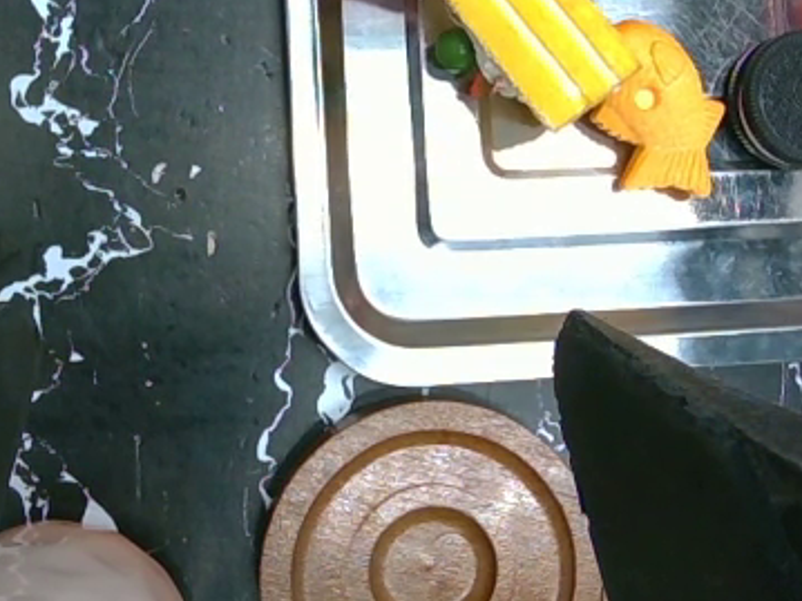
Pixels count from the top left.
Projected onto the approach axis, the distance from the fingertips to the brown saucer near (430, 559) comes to 1.4 cm.
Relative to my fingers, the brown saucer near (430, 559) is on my right.
